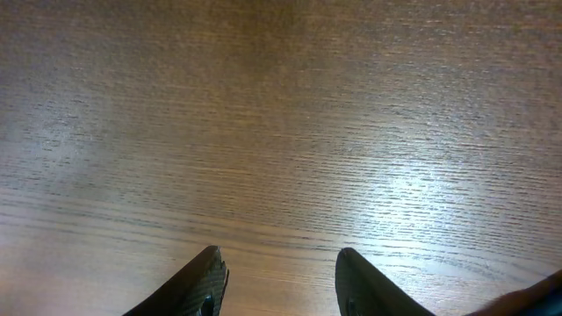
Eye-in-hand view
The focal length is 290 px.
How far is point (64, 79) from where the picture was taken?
It's about 15 cm away.
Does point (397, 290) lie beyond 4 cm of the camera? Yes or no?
yes
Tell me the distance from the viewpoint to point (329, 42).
Looks like 12 cm.
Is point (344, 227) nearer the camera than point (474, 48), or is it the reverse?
Point (474, 48) is closer to the camera.
